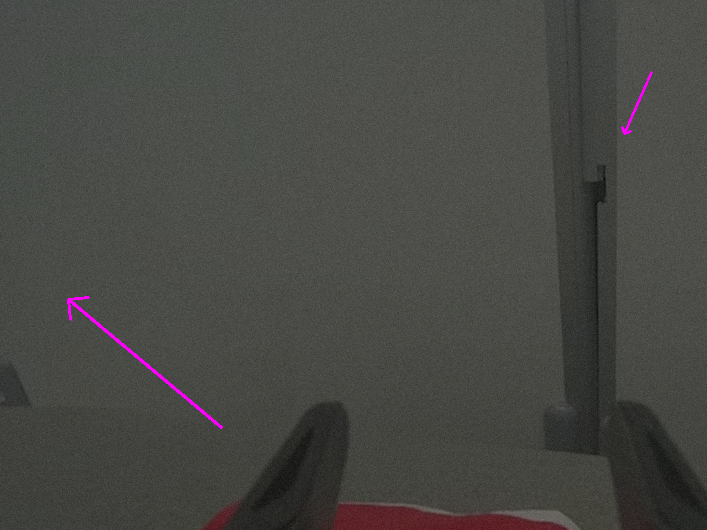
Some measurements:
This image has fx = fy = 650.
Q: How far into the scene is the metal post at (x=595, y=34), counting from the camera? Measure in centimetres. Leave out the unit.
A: 58.1
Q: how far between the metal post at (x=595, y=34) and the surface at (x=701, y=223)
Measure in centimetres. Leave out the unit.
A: 19.6
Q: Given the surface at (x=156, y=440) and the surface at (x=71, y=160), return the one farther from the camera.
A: surface at (x=71, y=160)
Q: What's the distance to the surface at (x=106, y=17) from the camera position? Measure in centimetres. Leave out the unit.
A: 85.9
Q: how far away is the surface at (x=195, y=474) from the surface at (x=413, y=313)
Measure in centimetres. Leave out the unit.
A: 38.5
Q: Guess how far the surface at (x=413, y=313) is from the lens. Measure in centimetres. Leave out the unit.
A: 77.3
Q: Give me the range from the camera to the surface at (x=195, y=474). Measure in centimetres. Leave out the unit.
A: 44.2
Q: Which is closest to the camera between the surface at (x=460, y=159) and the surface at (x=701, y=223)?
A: surface at (x=701, y=223)
